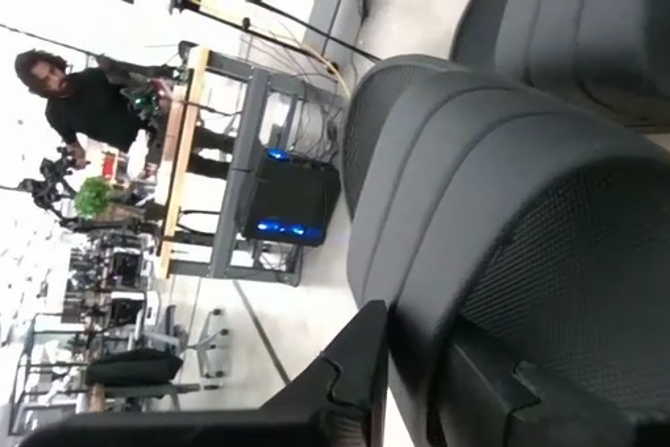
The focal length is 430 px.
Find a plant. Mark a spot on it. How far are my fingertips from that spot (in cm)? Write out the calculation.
Where the fingertips would meet: at (403, 316), depth: about 11.0 cm
Plant: at (92, 199), depth: about 211.4 cm
Ahead = object depth - fingertip depth = 211.4 - 11.0 = 200.4 cm
Right of the fingertips: about -136.6 cm
Down from the fingertips: about -22.8 cm
Straight-line distance = sqrt(ahead^2 + right^2 + down^2) = sqrt(200.4^2 + (-136.6)^2 + (-22.8)^2) = 243.6 cm
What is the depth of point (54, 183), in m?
2.307
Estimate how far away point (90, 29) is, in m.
2.527
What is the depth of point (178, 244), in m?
2.441
